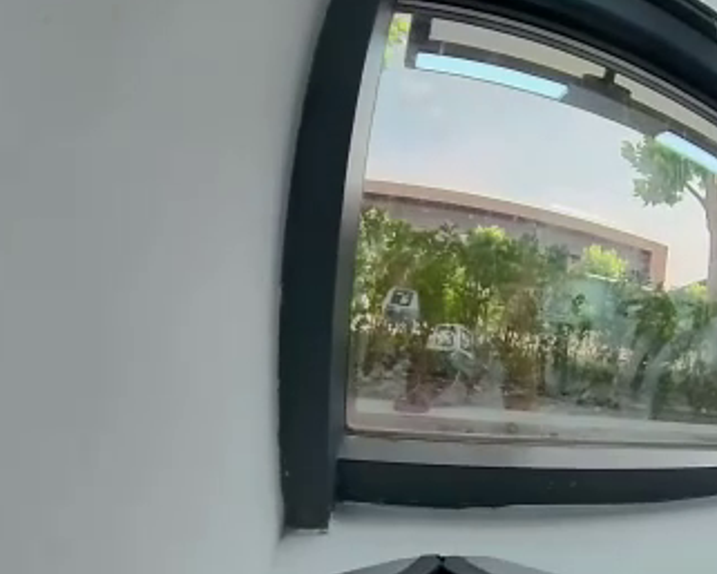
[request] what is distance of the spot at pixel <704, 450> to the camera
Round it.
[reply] 32 cm from the camera.
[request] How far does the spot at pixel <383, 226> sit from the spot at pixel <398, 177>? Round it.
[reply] Roughly 6 cm.
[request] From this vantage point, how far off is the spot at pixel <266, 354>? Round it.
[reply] 25 cm from the camera.
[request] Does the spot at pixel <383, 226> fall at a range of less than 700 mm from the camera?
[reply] Yes.
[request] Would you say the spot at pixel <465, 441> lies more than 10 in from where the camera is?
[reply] Yes.
